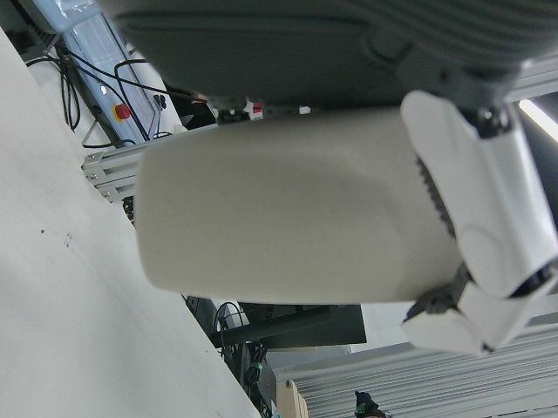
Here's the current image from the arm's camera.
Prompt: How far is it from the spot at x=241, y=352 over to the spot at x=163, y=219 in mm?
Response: 1119mm

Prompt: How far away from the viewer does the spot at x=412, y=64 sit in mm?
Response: 72mm

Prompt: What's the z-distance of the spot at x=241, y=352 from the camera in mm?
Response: 1155mm

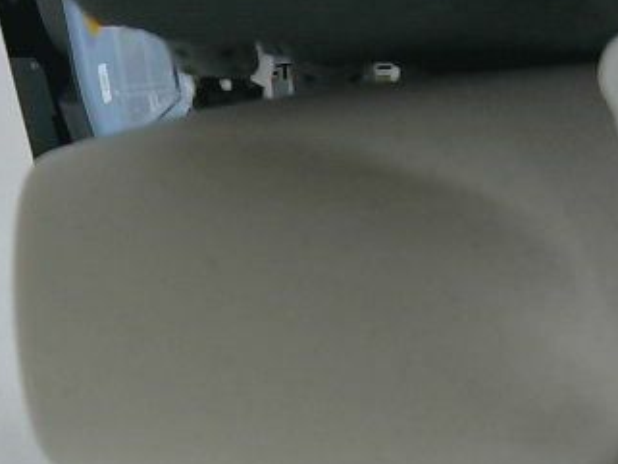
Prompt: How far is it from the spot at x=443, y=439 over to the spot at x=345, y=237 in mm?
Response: 27mm

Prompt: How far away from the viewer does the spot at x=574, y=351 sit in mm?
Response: 103mm

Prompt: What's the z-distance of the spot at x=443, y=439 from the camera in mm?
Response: 107mm

